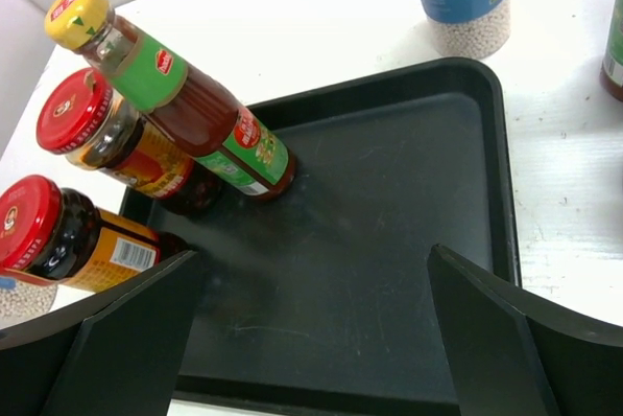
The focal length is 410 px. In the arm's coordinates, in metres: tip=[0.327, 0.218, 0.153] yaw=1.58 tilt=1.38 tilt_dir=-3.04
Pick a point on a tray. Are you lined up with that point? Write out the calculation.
Tray: pixel (409, 213)
Spot straight below the gripper: (415, 326)
Offset right in the picture ≈ 0.006 m
Offset up in the picture ≈ 0.075 m
Picture right, in the arm's axes = (cos(yaw), sin(yaw)) = (cos(1.58), sin(1.58)) = (-0.009, 1.000)
Picture up, in the arm's axes = (-sin(yaw), cos(yaw)) = (-1.000, -0.009)
Move = offset right * picture right + offset up * picture up = 0.006 * (-0.009, 1.000) + 0.075 * (-1.000, -0.009) = (-0.075, 0.005) m
Goal = tip + move = (0.327, 0.218) + (-0.075, 0.005) = (0.252, 0.223) m
Distance to move = sqrt((-0.075)^2 + 0.005^2) = 0.075 m
Lined up (within 0.02 m)? 0.075 >= 0.02, so no
